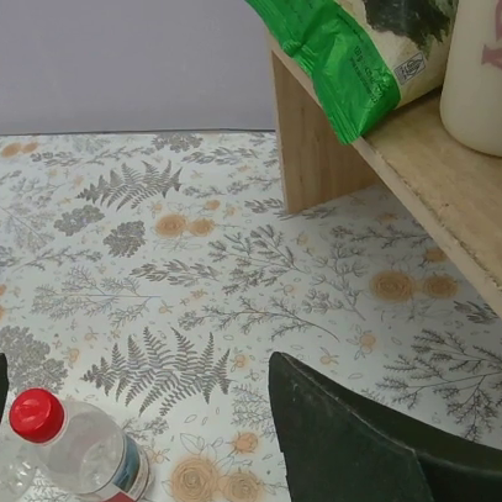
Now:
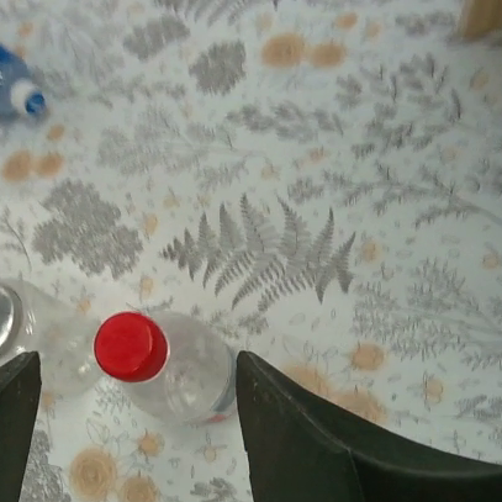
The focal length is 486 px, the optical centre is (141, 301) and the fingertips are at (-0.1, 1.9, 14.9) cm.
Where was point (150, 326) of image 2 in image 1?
[48, 396]
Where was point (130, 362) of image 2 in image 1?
[32, 420]
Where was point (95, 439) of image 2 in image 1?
out of view
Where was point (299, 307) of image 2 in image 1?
[191, 409]
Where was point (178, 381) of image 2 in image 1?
[88, 463]
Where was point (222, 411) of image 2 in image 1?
[126, 489]
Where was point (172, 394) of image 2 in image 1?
[83, 472]
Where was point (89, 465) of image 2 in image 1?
out of view
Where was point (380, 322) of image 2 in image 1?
[253, 414]
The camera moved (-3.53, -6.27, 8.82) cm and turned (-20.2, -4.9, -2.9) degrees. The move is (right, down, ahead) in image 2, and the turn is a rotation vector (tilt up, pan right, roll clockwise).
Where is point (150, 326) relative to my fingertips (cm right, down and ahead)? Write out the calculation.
Match in image 1: (48, 396)
Lens distortion: small
Without the rotation = (48, 396) rotated by (20.2, 4.9, 2.9) degrees = (91, 219)
Parallax in y = 219 − 326 = -107 px
Pixels from centre = 219 − 301 = -82 px
Depth = (focal length × move down − pixels from centre × move ahead) ÷ parallax = (486 × (-6.27) − (-82) × 8.82) ÷ (-107) = (-3047.22 − (-723.24)) ÷ (-107) = -2323.98 ÷ (-107) = 21.7 cm
Right of the camera = (x − centre x) × depth ÷ focal length = (150 − 141) × 21.7 ÷ 486 = 0.4 cm
Down from the camera = (y − centre y) × depth ÷ focal length = (326 − 301) × 21.7 ÷ 486 = 1.1 cm
Offset = (right, down, depth) − fingertips = (0.4, 1.1, 21.7) − (-0.1, 1.9, 14.9) = (0.5, -0.8, 6.8) cm
Would closing now pinch that exact spot? no
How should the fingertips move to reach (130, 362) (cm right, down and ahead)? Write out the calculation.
Match in image 1: (32, 420)
Lens distortion: small
Without the rotation = (32, 420) rotated by (20.2, 4.9, 2.9) degrees = (76, 241)
Parallax in y = 241 − 362 = -121 px
Pixels from centre = 241 − 301 = -60 px
Depth = (focal length × move down − pixels from centre × move ahead) ÷ parallax = (486 × (-6.27) − (-60) × 8.82) ÷ (-121) = (-3047.22 − (-529.2)) ÷ (-121) = -2518.02 ÷ (-121) = 20.8 cm
Right of the camera = (x − centre x) × depth ÷ focal length = (130 − 141) × 20.8 ÷ 486 = -0.5 cm
Down from the camera = (y − centre y) × depth ÷ focal length = (362 − 301) × 20.8 ÷ 486 = 2.6 cm
Offset = (right, down, depth) − fingertips = (-0.5, 2.6, 20.8) − (-0.1, 1.9, 14.9) = (-0.4, 0.7, 5.9) cm
Would closing now pinch that exact spot? no
